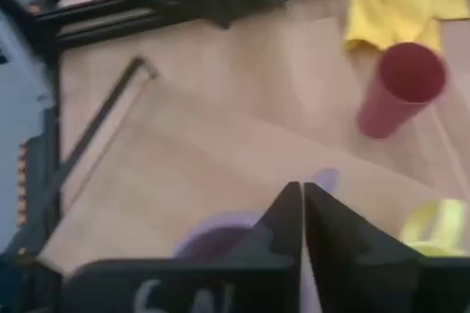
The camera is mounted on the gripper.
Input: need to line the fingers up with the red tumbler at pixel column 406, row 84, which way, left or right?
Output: Right.
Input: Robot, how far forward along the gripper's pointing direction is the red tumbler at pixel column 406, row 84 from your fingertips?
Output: About 279 mm.
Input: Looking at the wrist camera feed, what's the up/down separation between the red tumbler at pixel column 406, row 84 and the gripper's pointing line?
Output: Up by 4 mm.
